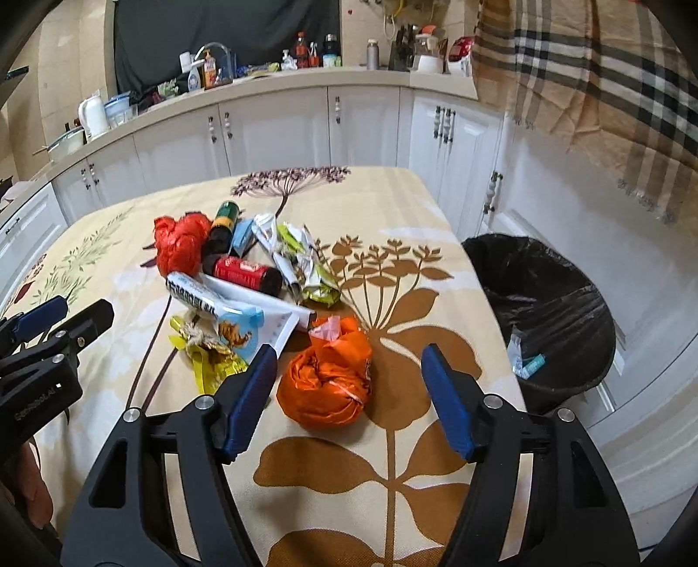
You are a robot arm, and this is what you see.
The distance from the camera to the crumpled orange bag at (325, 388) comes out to 4 inches.
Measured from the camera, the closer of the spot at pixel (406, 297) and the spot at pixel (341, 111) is the spot at pixel (406, 297).
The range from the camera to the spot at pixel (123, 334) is 6 inches.
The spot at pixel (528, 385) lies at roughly 8 inches from the camera.
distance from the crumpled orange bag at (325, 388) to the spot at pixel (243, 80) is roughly 47 inches
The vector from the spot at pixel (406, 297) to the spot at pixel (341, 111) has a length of 40 inches.
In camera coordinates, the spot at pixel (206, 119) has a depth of 32 inches.
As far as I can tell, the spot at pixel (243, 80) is 32 inches from the camera.
